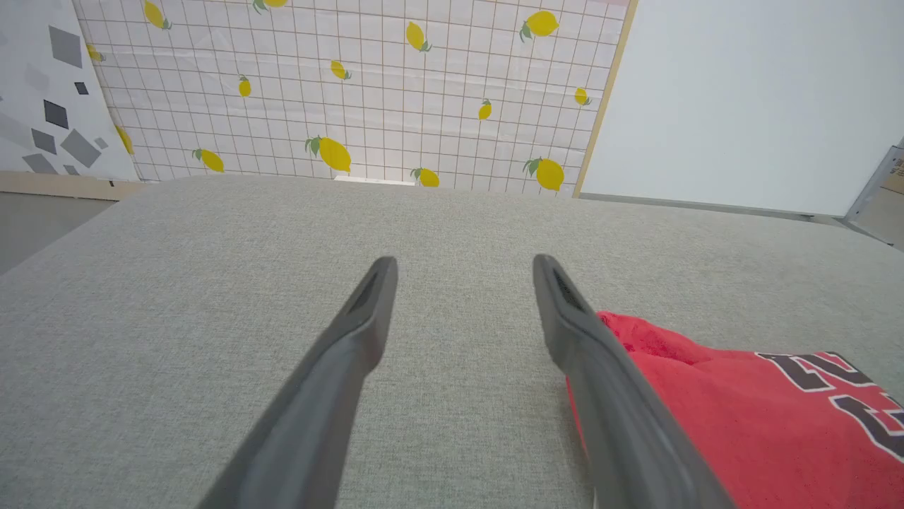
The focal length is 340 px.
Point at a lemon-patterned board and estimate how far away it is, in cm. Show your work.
Location: (352, 92)
Edges: (105, 97), (602, 97)
Apparent size = 602 - 105 = 497 px
True size ≈ 126.7 cm
Depth = focal length · true size / apparent size = 340 · 126.7 / 497 = 86.7 cm
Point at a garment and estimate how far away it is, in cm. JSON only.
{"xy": [741, 416], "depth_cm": 16.8}
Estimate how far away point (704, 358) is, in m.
0.207
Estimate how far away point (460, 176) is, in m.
0.964
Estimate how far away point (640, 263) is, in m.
0.326
